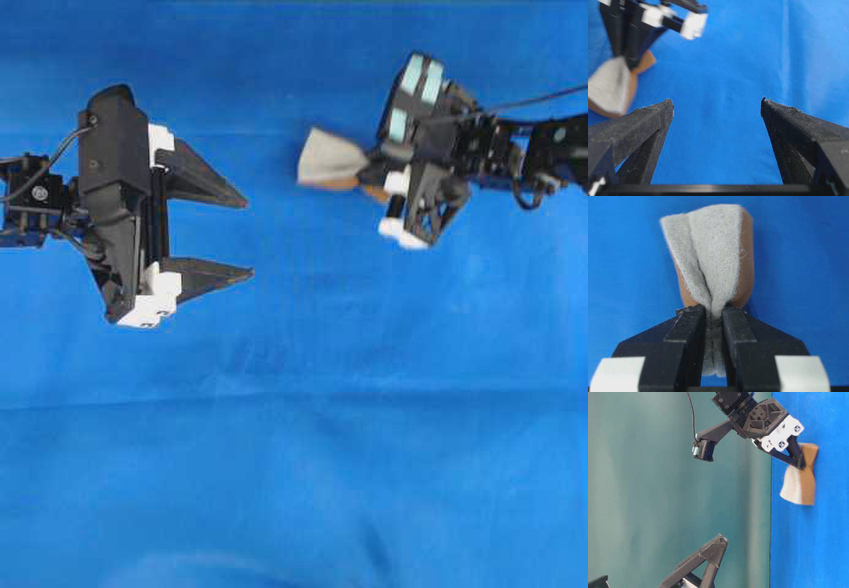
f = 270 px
**Question:** Distance from camera to the sponge near [712, 253] minus distance to the point at [761, 326]: what is it? Tell me briefly.
**Answer:** The range offset of the sponge near [712, 253] beyond the point at [761, 326] is 5.1 cm.

**Question:** Now find how far the point at [650, 285] is from the sponge near [712, 253]. Tell me briefly.
**Answer:** The 3D distance between the sponge near [712, 253] and the point at [650, 285] comes to 5.9 cm.

**Question:** Depth of the point at [839, 286] from the viewer? Tell me briefly.
**Answer:** The camera sees the point at [839, 286] at a depth of 19.0 cm.

**Question:** From the camera's point of view, is the point at [600, 350] more than 40 cm away?
**Answer:** No.

